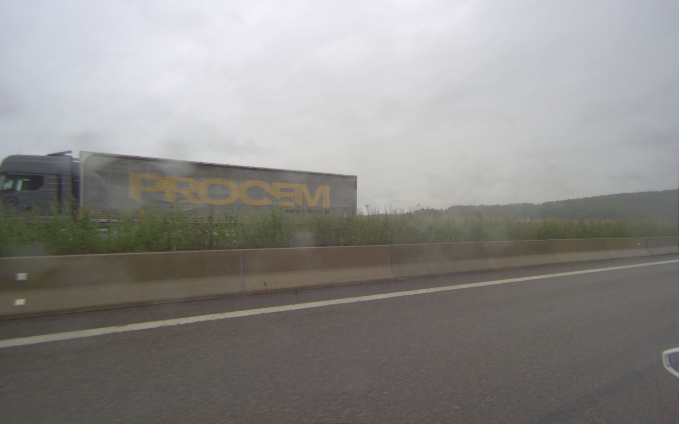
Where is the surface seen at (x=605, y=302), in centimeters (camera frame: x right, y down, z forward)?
(476, 153, 628)

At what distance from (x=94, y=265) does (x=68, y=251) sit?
1191 millimetres

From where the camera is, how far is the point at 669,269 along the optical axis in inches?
421

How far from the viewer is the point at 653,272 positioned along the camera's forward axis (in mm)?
9906

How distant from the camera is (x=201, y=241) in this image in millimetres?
7025

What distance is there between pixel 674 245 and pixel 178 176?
24.1m

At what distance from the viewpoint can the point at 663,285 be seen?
7.90 m

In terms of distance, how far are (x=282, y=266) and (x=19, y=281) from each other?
3.98 m

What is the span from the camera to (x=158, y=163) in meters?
15.9

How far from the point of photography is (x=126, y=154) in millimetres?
15262

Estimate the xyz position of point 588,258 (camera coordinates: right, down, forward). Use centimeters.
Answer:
(895, 152, 1264)

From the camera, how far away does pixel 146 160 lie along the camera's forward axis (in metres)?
15.6

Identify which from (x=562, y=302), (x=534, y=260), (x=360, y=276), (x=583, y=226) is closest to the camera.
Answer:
(x=562, y=302)

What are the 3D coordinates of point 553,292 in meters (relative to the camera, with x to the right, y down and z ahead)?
(4.24, 1.50, 6.97)

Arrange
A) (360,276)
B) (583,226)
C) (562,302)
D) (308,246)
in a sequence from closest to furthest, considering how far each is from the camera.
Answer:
(562,302) < (360,276) < (308,246) < (583,226)

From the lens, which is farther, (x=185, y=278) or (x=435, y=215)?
(x=435, y=215)

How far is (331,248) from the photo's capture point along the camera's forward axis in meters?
7.68

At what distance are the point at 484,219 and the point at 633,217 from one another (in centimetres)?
1085

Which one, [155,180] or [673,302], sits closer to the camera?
[673,302]

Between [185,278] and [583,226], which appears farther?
[583,226]

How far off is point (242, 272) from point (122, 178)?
469 inches

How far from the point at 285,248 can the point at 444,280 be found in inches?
150

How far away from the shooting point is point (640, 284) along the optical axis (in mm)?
7988
